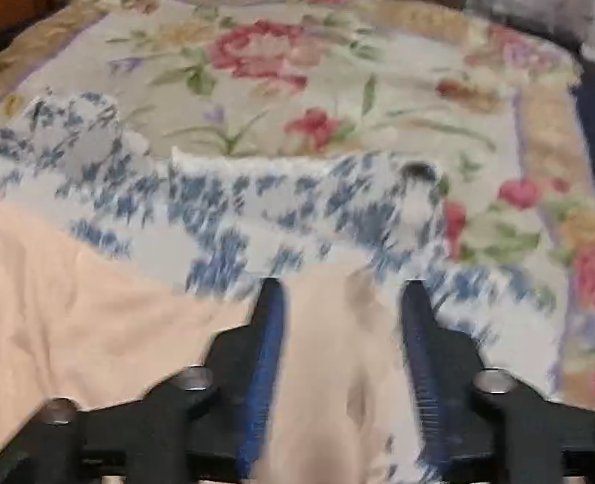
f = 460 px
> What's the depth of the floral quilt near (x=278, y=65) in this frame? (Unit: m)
Approx. 0.912 metres.
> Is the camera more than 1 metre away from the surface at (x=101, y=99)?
No.
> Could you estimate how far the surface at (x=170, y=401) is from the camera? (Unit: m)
Approx. 0.079 metres.
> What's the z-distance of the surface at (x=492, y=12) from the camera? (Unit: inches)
Approx. 62.2 inches.
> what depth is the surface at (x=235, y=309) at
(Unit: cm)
Approx. 25.6 centimetres.
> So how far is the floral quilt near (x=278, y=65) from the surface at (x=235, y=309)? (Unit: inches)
Approx. 30.2 inches.
